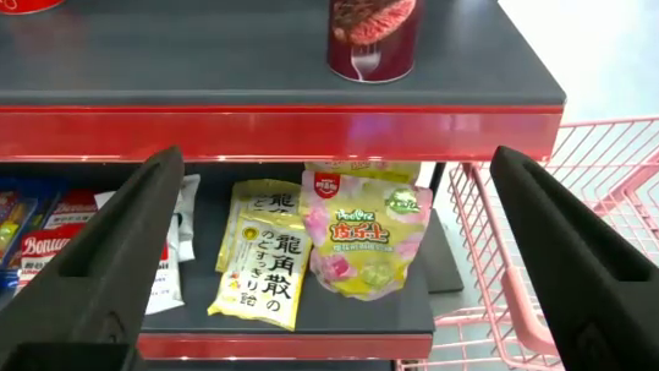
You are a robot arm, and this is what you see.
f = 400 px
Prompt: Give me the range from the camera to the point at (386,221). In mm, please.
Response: Around 524 millimeters

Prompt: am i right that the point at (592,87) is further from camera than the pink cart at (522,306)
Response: Yes

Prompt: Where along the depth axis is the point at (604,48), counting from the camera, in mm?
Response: Around 2317 millimeters

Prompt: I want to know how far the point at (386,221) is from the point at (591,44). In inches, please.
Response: Around 96.0 inches

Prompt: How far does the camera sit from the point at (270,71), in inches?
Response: Around 11.4 inches

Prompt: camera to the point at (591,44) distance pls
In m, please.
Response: Around 2.332 meters

